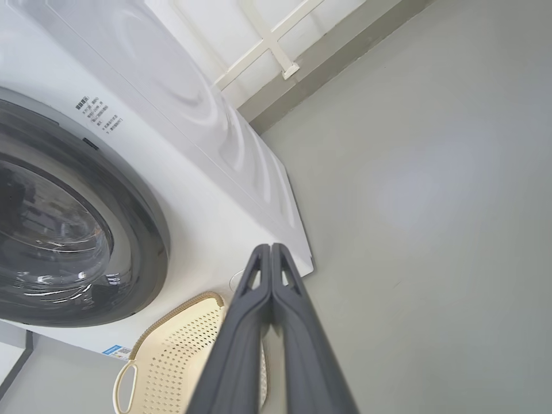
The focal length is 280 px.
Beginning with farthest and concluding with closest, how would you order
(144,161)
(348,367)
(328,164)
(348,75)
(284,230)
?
(348,75) → (328,164) → (284,230) → (348,367) → (144,161)

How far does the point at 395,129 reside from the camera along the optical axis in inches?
27.66

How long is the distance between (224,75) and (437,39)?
0.712m

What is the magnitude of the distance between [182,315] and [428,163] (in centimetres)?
60.3

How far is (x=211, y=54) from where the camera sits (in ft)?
3.454

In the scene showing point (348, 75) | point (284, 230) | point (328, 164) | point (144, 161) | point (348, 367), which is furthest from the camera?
point (348, 75)

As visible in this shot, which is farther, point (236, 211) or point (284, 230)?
point (284, 230)

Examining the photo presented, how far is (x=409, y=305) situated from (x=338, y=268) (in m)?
0.151

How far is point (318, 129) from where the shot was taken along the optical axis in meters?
0.930

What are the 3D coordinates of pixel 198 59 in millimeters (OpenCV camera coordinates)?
(-296, -562, 1047)

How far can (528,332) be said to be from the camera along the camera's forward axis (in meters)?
0.337

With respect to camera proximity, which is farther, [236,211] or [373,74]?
[373,74]

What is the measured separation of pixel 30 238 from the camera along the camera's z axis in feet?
1.654

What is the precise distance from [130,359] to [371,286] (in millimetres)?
524

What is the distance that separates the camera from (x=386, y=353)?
42.1cm

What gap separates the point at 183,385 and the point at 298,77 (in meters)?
1.060

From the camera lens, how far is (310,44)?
1.171m

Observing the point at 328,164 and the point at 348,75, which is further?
the point at 348,75

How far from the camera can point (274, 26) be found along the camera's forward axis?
1041mm

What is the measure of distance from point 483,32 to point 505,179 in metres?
0.490

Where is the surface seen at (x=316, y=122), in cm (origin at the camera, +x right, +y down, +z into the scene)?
(13.9, -28.8, 96.9)

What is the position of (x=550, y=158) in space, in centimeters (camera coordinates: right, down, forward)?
(42.6, -7.6, 44.0)

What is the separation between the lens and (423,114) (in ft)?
2.206
